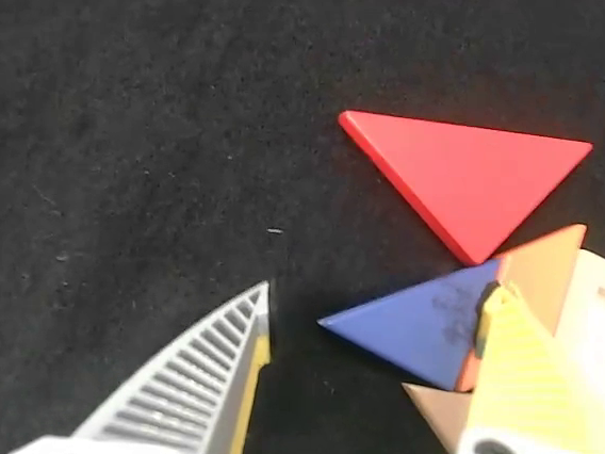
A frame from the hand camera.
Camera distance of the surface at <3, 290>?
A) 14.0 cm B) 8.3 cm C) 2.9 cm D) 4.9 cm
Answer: A)
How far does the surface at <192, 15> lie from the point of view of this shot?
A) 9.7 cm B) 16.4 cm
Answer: B)
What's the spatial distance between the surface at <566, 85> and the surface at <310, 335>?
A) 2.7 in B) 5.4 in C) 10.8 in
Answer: B)
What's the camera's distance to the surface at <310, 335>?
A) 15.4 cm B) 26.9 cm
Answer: A)
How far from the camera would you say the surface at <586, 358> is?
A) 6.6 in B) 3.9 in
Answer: A)
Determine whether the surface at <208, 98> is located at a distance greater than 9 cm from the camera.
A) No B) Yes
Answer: B)
